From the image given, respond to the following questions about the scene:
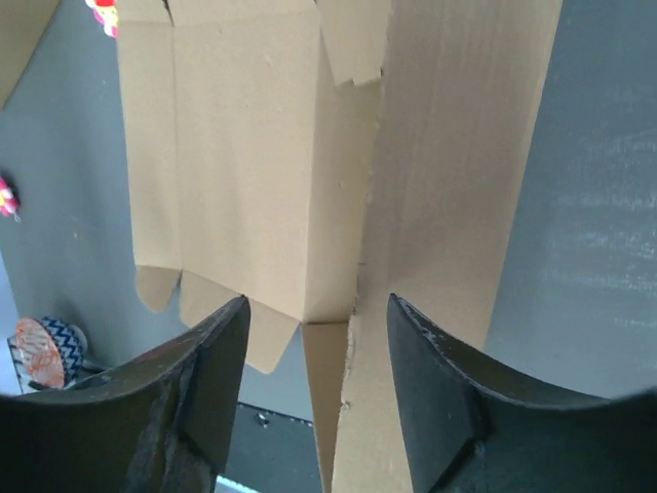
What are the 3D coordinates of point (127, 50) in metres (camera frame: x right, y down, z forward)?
(-0.200, -0.198, 0.396)

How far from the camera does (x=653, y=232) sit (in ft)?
0.83

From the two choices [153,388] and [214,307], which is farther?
[214,307]

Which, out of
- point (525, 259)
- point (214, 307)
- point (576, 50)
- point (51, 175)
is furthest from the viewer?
point (51, 175)

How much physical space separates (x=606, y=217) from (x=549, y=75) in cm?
10.1

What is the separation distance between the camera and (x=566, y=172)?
268 mm

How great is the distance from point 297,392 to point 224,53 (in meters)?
0.34

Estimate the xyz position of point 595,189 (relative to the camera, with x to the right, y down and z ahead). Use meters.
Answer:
(0.177, -0.040, 0.263)

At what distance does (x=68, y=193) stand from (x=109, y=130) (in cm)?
13.1

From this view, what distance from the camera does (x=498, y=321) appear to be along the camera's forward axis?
31.3 cm

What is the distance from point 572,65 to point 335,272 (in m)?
0.23

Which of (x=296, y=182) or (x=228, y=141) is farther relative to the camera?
(x=228, y=141)

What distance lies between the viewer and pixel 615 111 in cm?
24.8

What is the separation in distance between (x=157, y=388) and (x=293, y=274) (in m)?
0.31

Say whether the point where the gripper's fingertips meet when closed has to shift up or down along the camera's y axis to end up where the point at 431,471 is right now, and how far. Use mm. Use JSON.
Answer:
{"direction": "down", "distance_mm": 31}

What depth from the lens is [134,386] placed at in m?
0.07

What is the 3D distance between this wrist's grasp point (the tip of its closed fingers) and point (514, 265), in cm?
20.6

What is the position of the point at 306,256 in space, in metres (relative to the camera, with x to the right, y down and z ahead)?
(-0.020, 0.006, 0.369)

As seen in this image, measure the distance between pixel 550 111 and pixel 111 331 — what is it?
1.908 feet

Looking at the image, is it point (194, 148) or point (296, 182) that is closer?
point (296, 182)

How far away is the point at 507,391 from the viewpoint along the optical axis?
0.07 metres

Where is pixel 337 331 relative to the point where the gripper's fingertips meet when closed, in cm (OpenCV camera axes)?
(1.2, 5.3, 21.2)

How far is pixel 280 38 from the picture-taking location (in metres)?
0.32

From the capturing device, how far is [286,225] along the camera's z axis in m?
0.37

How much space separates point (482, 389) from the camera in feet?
0.23

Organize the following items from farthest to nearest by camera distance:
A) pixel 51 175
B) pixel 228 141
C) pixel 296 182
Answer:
pixel 51 175 > pixel 228 141 > pixel 296 182

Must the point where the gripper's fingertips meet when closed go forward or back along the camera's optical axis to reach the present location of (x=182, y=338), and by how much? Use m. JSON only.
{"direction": "back", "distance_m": 0.046}
